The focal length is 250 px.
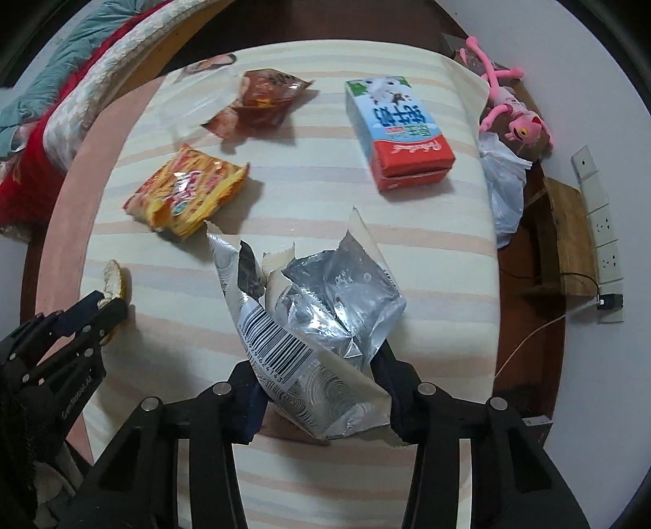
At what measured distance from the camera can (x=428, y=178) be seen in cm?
14.8

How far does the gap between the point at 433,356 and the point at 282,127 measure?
203mm

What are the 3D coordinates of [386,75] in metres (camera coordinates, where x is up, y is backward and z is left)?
(0.198, -0.182, -0.062)

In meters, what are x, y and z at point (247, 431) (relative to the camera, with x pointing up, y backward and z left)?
(-0.049, -0.066, 0.024)

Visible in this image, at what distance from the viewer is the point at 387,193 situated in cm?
16.0

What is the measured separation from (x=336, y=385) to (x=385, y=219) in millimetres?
114

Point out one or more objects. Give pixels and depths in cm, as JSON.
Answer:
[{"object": "barcode", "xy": [276, 346], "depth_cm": 8.1}]

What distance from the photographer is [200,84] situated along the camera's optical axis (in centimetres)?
20.6

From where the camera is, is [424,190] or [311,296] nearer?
[311,296]

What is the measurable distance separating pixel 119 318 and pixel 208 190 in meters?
0.123

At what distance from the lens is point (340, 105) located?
178mm

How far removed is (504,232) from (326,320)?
628 mm

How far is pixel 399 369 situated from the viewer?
88 millimetres

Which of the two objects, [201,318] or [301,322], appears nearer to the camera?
[301,322]

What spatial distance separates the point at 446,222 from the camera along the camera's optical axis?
6.02 inches

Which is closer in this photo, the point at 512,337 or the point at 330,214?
the point at 330,214

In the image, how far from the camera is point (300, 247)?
158 mm

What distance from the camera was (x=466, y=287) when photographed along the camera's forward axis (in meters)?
0.144
